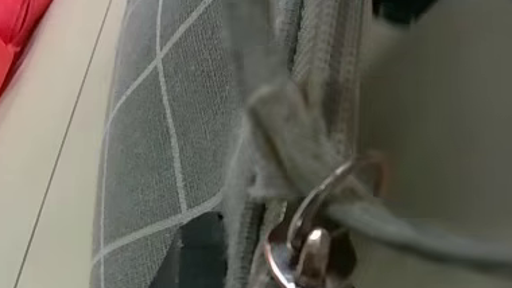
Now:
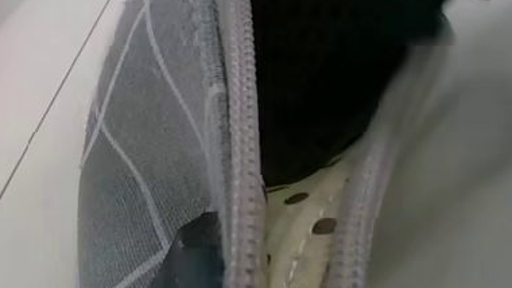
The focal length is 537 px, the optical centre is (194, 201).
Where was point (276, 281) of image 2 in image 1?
moved
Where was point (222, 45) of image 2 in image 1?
moved
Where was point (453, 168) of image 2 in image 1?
out of view
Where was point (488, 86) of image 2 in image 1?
out of view
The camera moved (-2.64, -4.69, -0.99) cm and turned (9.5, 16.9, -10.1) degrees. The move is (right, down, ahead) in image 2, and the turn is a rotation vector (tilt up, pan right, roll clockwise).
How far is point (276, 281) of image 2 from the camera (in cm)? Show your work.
In image 1: it moved, so can't triangulate
Estimated depth ≈ 6.7 cm
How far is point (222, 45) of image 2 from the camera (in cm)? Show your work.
In image 1: it moved, so can't triangulate
Estimated depth ≈ 8.2 cm
